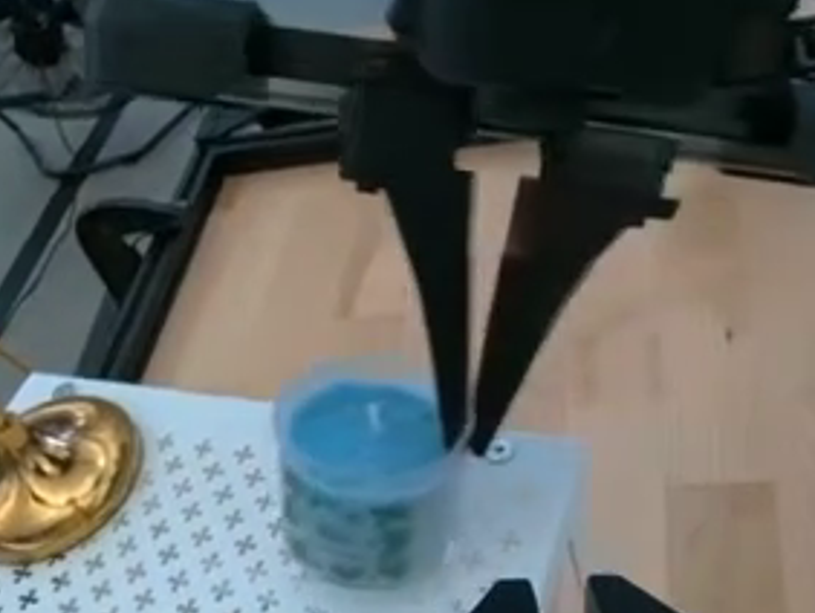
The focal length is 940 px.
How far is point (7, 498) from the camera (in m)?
0.301
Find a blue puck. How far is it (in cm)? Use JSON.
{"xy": [362, 466], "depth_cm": 24.1}
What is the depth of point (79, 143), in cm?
253.4
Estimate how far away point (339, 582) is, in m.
0.261
